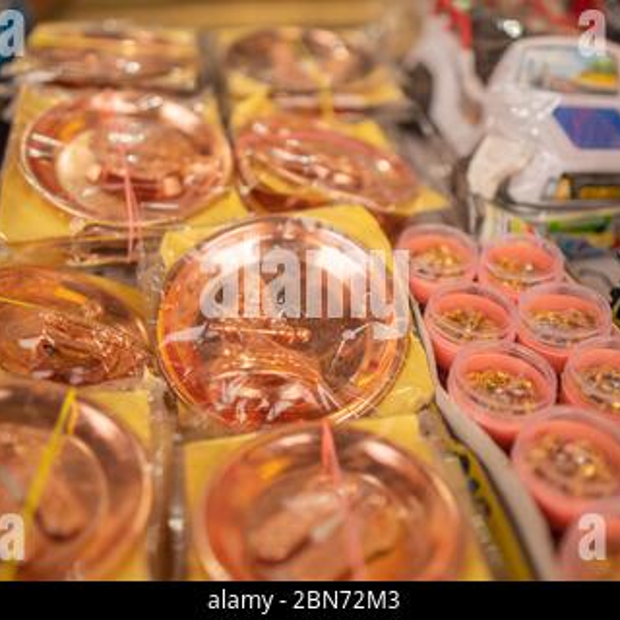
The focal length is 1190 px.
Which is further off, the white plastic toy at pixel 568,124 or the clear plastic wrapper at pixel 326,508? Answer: the white plastic toy
